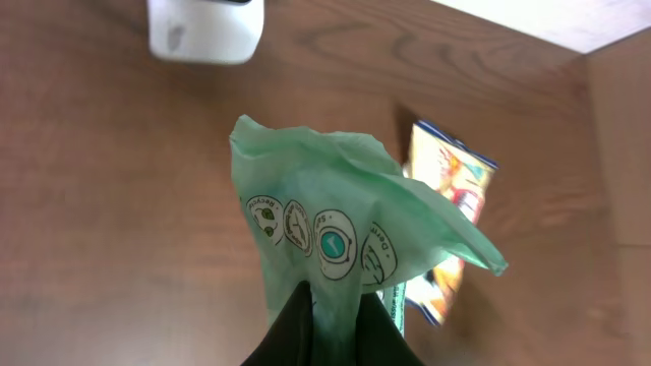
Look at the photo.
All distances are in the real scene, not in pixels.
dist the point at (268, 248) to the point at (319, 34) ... 33.6cm
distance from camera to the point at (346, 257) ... 8.3cm
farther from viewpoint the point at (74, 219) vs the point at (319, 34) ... the point at (319, 34)
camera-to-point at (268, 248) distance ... 10.8cm
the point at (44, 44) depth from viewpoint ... 25.3cm
